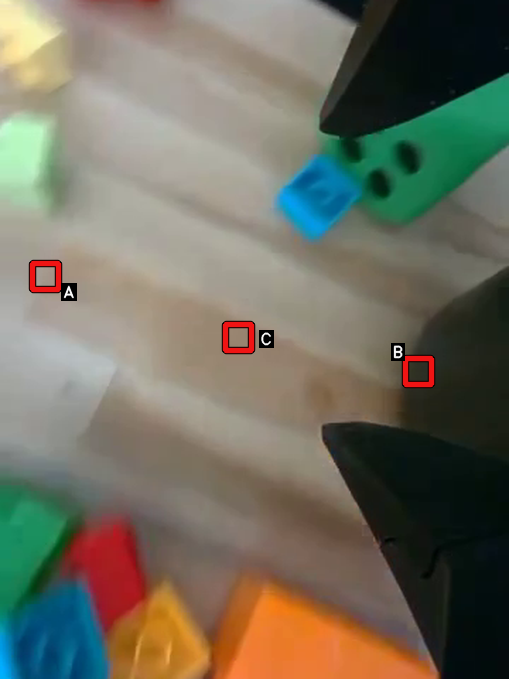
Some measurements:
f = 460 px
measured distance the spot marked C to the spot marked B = 10cm.
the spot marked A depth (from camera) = 22cm.
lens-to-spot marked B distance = 24cm.
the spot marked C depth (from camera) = 24cm.
